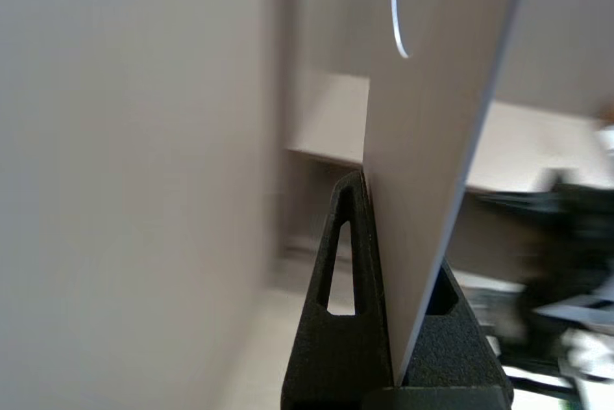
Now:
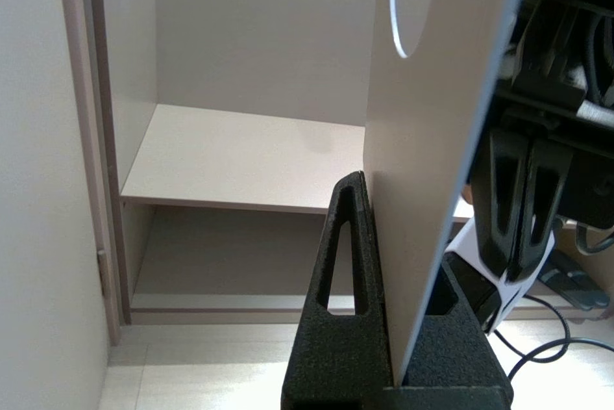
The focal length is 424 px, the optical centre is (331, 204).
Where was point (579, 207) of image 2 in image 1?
moved
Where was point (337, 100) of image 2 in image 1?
[509, 81]
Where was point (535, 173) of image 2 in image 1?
moved
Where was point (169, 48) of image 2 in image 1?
[353, 24]
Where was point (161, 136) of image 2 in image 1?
[334, 103]
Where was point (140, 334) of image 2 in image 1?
[292, 268]
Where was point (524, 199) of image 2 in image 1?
moved
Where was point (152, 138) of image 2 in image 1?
[326, 104]
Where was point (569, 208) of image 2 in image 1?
moved
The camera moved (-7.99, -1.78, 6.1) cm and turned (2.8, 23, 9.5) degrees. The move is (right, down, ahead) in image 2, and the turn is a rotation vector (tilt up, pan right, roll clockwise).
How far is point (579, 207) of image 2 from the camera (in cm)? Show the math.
Match in image 1: it moved, so can't triangulate
Estimated depth ≈ 19.9 cm
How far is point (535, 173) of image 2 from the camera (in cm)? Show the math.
Match in image 1: it moved, so can't triangulate
Estimated depth ≈ 18.8 cm
